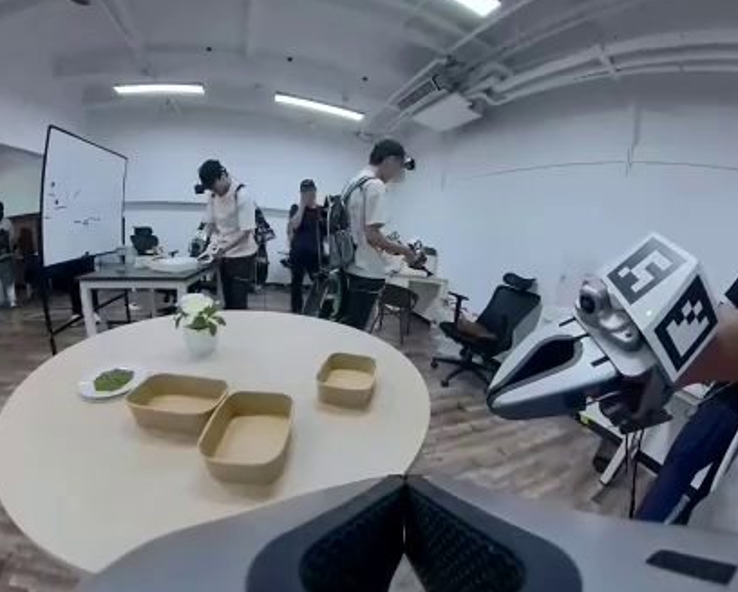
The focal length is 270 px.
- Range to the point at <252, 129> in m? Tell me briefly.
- 4.14 m, roughly.
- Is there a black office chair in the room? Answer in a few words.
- Yes, there is.
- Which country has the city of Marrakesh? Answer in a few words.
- Morocco
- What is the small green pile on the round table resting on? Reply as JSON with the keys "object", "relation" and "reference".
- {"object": "small green pile", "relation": "on", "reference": "white plate"}
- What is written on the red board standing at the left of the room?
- The board is white, not red; its marks are too small to read.
